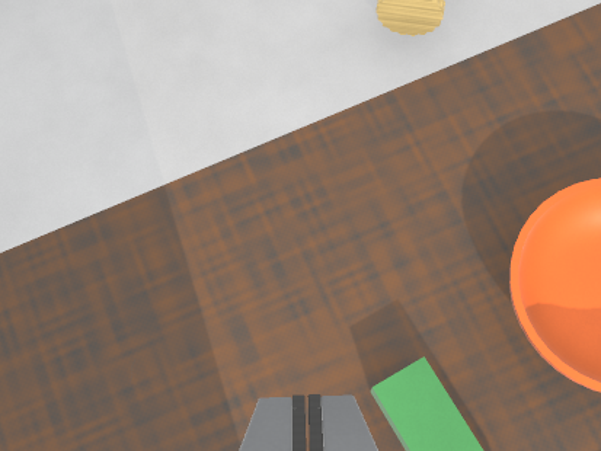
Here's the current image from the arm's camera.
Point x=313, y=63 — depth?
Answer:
31.3 centimetres
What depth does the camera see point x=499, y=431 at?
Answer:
25.4 centimetres
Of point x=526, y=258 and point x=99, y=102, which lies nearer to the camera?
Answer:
point x=526, y=258
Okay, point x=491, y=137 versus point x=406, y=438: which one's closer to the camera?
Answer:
point x=406, y=438
